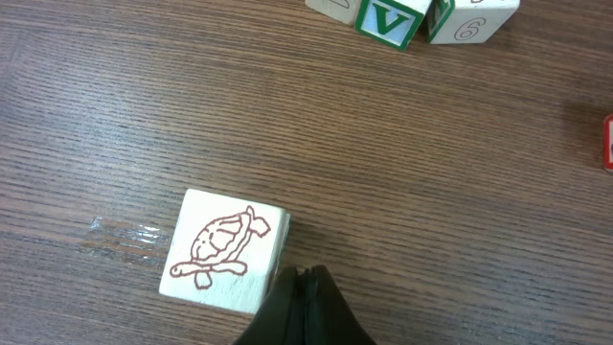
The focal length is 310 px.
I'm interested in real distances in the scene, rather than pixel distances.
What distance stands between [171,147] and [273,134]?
0.051 metres

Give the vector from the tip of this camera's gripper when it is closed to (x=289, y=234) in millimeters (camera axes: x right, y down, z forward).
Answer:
(-7, -5, 52)

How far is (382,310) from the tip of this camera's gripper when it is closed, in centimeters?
6.6

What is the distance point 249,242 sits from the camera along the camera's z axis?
0.088m

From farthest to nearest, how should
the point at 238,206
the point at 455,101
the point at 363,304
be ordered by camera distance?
1. the point at 455,101
2. the point at 363,304
3. the point at 238,206

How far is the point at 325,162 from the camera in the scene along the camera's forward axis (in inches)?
6.09

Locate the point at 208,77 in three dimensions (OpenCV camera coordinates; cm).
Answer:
(-5.2, -5.0, 16.2)

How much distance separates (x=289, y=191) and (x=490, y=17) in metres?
0.127

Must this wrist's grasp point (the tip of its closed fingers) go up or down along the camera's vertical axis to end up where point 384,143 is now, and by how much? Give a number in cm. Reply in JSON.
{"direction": "up", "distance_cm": 4.9}

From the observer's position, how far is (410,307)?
0.468 feet

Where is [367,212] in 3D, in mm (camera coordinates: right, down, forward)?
(29, 19, 150)

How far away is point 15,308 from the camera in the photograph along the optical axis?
0.452ft

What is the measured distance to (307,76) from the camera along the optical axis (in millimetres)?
163

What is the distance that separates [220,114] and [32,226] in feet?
0.337

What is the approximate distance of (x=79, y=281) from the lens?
14.1 cm

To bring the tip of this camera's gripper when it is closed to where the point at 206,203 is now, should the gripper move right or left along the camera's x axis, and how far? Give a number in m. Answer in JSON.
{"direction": "left", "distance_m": 0.028}

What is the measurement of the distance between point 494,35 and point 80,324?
0.253 meters

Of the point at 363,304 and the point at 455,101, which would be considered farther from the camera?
the point at 455,101

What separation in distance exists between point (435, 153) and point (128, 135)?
154mm

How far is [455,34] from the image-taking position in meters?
0.159

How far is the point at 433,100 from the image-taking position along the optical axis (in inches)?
6.41

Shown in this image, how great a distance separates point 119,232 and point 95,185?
26 mm

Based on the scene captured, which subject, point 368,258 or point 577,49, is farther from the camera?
point 577,49

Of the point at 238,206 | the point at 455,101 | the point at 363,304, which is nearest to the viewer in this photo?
the point at 238,206

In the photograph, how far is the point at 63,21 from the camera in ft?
0.544

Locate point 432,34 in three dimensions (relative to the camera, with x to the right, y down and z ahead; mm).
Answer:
(65, -73, 161)

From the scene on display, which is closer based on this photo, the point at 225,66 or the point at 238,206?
the point at 238,206
